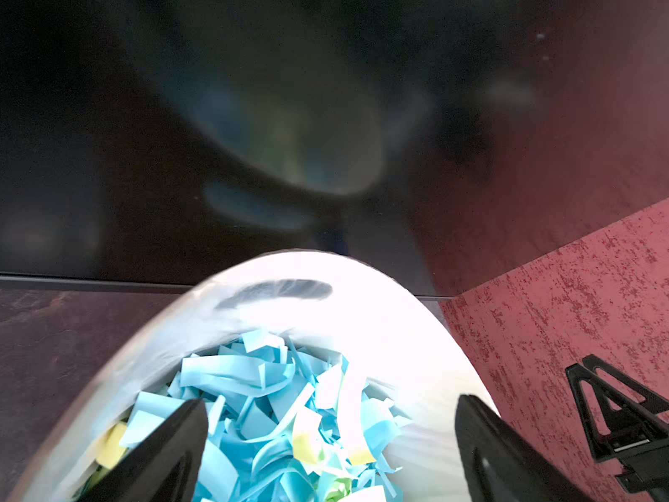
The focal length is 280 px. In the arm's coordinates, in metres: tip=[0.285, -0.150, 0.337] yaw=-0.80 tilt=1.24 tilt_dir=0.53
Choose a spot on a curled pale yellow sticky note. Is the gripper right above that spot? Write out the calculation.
Curled pale yellow sticky note: pixel (349, 401)
Spot straight below the gripper: (217, 450)
Gap right in the picture: about 0.087 m
Gap up in the picture: about 0.033 m
Picture right, in the arm's axes = (cos(yaw), sin(yaw)) = (cos(-0.80), sin(-0.80)) = (0.697, -0.717)
Picture up, in the arm's axes = (-sin(yaw), cos(yaw)) = (0.717, 0.697)
Move = gap right * picture right + gap up * picture up = 0.087 * (0.697, -0.717) + 0.033 * (0.717, 0.697) = (0.084, -0.039) m
Goal = tip + move = (0.285, -0.150) + (0.084, -0.039) = (0.369, -0.189) m
Length of the move = sqrt(0.084^2 + (-0.039)^2) = 0.093 m
Lined up (within 0.02 m)? 0.093 >= 0.02, so no
